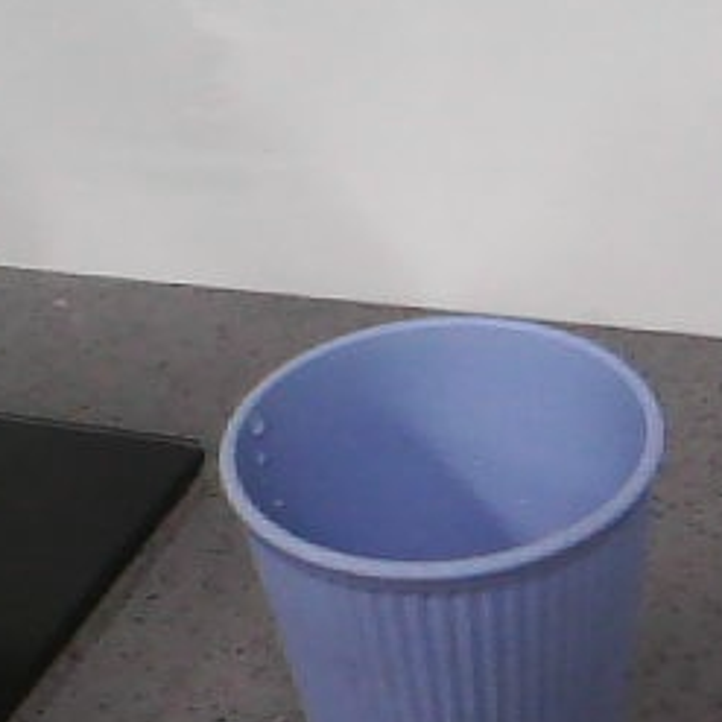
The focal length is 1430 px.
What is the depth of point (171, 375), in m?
0.496
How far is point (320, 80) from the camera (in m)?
0.495
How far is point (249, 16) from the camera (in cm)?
49.1
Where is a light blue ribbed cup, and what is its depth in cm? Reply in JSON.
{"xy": [437, 477], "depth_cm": 30.9}
